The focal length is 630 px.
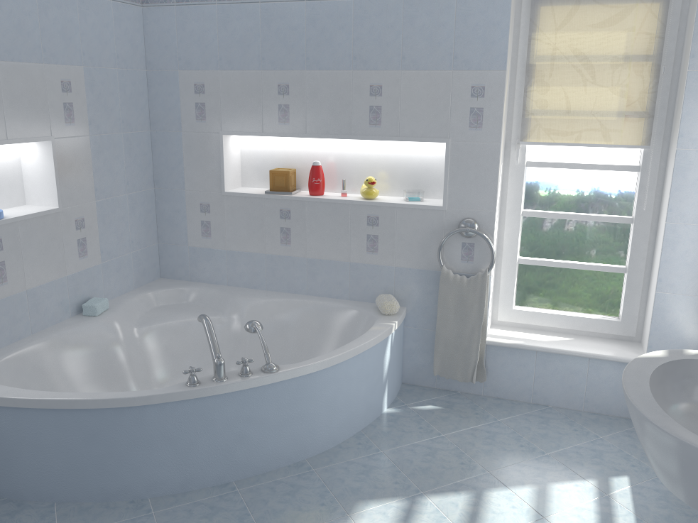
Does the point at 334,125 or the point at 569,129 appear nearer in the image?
the point at 569,129

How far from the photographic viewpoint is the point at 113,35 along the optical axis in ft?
10.7

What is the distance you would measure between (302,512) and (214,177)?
6.37 ft

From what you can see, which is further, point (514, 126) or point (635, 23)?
point (514, 126)

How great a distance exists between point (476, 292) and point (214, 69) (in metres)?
1.84

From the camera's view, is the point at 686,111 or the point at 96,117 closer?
the point at 686,111

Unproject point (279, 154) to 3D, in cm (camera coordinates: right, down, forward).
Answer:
(-40, -62, 362)

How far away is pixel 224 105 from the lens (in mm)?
3444

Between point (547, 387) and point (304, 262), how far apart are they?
145 cm

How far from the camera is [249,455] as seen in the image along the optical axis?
2.60 meters

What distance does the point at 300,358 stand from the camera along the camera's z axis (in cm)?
344

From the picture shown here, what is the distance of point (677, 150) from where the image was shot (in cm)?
279

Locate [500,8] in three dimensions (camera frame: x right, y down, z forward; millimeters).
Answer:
(693, -1158, 2888)

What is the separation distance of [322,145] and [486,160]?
95cm

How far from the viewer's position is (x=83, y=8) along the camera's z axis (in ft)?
10.0

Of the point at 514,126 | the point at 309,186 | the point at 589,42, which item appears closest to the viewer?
the point at 589,42

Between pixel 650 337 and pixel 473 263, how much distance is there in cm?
90

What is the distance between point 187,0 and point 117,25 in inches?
15.3

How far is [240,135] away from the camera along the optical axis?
3.45 m

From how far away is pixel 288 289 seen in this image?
3.59m

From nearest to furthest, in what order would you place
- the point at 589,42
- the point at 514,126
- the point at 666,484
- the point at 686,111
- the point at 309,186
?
the point at 666,484, the point at 686,111, the point at 589,42, the point at 514,126, the point at 309,186

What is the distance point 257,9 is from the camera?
3.26 metres

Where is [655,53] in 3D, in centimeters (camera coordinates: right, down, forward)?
(140, -95, 288)
